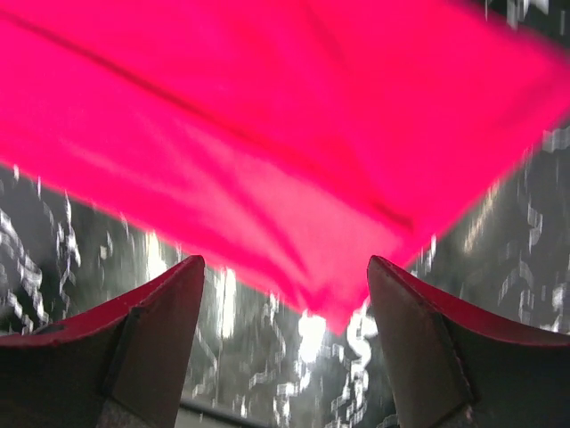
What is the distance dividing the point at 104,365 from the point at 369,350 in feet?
0.842

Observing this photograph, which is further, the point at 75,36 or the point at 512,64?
the point at 75,36

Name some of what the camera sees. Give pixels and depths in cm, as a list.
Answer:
- pink cloth (267,116): 19.9 cm

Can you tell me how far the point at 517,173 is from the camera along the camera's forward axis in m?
0.186

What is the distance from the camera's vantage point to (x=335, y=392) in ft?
1.092

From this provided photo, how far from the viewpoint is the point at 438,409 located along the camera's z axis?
81mm

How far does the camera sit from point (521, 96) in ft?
0.543

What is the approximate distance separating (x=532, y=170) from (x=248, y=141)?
0.157m

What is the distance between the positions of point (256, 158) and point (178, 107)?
55 mm

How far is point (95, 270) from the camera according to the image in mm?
318

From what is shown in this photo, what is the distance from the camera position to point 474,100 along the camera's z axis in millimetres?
171

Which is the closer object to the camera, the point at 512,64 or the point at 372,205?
the point at 512,64

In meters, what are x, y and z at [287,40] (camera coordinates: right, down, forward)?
(-0.001, -0.089, 0.175)

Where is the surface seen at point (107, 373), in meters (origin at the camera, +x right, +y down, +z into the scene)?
(-0.037, 0.032, 0.071)

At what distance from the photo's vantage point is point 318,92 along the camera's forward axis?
18.5 centimetres

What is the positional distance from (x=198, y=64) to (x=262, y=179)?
0.075 metres

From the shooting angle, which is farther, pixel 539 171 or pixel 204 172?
pixel 204 172

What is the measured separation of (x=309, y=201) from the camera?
22.3 centimetres
